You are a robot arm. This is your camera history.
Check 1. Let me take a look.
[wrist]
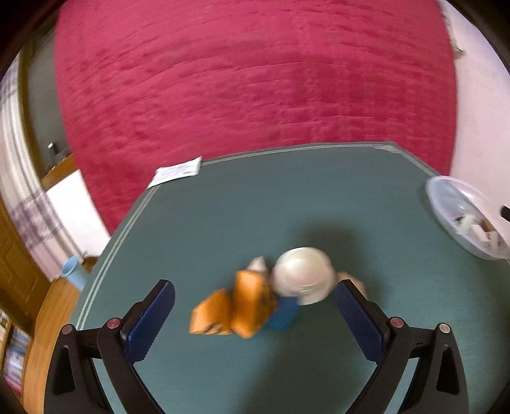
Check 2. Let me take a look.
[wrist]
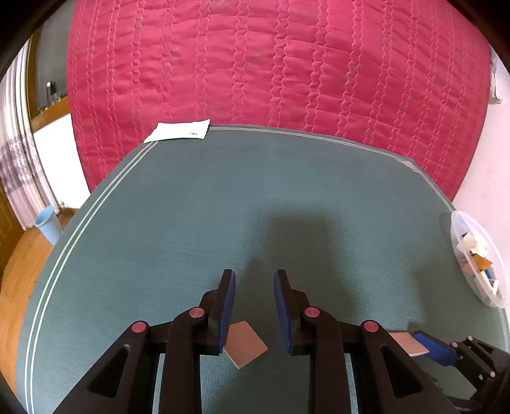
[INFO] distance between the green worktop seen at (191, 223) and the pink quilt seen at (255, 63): 43.6 cm.
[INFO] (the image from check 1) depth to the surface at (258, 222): 29.2 cm.
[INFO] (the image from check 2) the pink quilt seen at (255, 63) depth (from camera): 37.1 cm.
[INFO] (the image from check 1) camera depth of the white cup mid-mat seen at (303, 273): 18.3 cm.
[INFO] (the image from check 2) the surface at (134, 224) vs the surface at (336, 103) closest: The surface at (134, 224).
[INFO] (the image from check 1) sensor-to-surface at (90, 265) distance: 132.5 cm.
